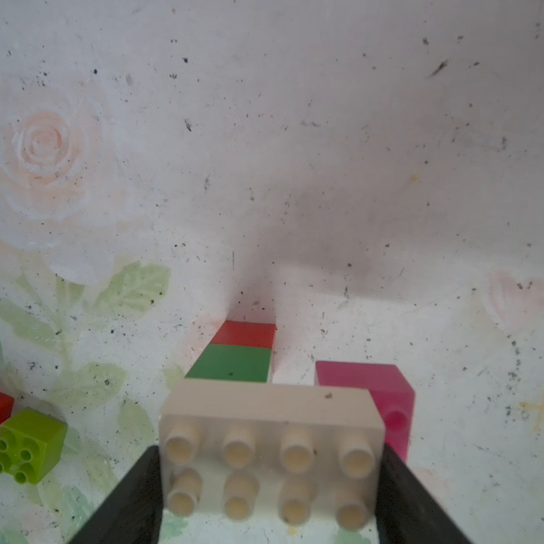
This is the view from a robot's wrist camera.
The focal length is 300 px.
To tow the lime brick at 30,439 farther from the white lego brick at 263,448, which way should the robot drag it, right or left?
left

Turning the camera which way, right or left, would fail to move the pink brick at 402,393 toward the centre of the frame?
left

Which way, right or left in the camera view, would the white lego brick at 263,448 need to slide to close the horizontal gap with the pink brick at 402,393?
right

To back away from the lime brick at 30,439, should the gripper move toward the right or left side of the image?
right

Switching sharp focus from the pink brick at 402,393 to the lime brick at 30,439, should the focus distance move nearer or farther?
farther

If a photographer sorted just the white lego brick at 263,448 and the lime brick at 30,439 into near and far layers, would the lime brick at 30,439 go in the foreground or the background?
the background

